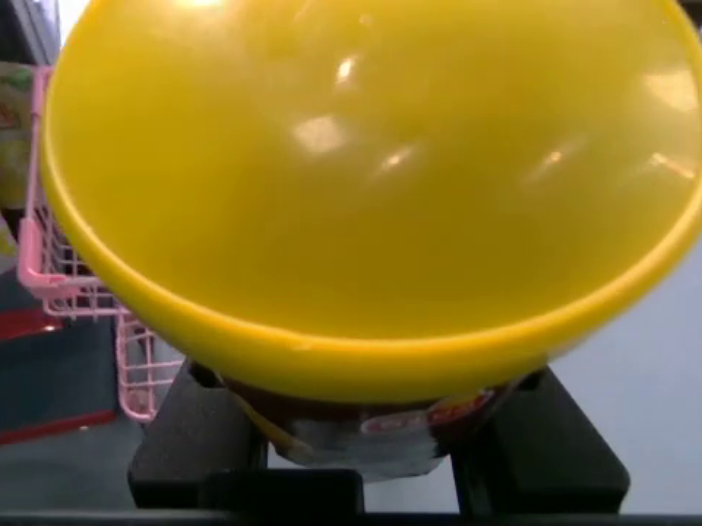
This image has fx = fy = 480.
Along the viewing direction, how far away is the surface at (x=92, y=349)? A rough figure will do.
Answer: 98 cm
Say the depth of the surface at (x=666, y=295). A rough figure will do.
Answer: 163 cm
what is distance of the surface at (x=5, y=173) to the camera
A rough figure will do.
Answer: 61 cm
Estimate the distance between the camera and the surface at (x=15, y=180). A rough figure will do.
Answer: 61 cm
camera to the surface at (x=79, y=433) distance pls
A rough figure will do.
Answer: 98 cm
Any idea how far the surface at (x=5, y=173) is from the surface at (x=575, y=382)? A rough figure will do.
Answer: 138 cm
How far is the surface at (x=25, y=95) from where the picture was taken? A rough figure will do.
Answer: 58 cm
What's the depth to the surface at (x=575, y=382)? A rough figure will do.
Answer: 136 cm
